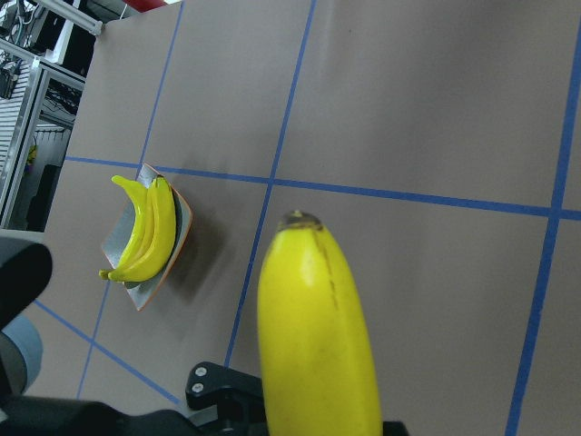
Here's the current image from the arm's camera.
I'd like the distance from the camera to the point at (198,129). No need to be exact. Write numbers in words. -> Eight hundred thirty-three millimetres
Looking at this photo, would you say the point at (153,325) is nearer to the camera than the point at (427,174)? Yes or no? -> No
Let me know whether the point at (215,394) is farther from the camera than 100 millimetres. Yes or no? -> Yes
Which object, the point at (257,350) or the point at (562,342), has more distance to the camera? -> The point at (257,350)
